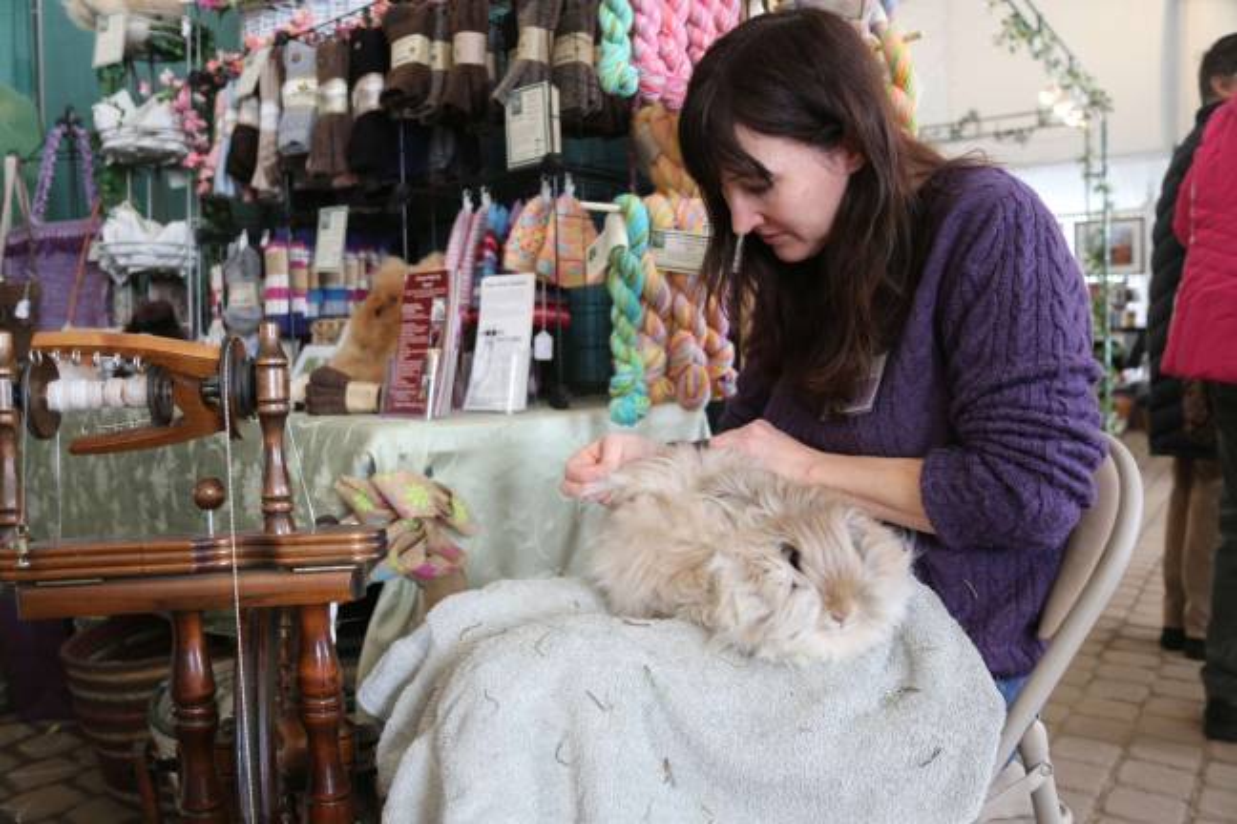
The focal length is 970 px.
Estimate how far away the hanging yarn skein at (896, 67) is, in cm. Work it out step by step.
Edge pixels: (874, 9), (916, 128)
Physical size ~ 25.5 cm
Apparent size = sqrt((916 - 874)**2 + (128 - 9)**2) = 126 px
Depth = focal length * physical size / apparent size = 970 * 25.5 / 126 = 196.3 cm
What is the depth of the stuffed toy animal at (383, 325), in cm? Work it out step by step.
Edge pixels: (433, 252), (365, 382)
Physical size ~ 35.9 cm
Apparent size = sqrt((433 - 365)**2 + (382 - 252)**2) = 147 px
Depth = focal length * physical size / apparent size = 970 * 35.9 / 147 = 236.9 cm
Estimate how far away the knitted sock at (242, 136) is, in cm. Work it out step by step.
Edge pixels: (254, 95), (239, 187)
Physical size ~ 30.5 cm
Apparent size = sqrt((254 - 239)**2 + (187 - 95)**2) = 93 px
Depth = focal length * physical size / apparent size = 970 * 30.5 / 93 = 318.1 cm
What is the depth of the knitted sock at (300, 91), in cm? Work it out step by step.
Edge pixels: (302, 40), (294, 156)
Physical size ~ 35.0 cm
Apparent size = sqrt((302 - 294)**2 + (156 - 40)**2) = 116 px
Depth = focal length * physical size / apparent size = 970 * 35.0 / 116 = 292.7 cm
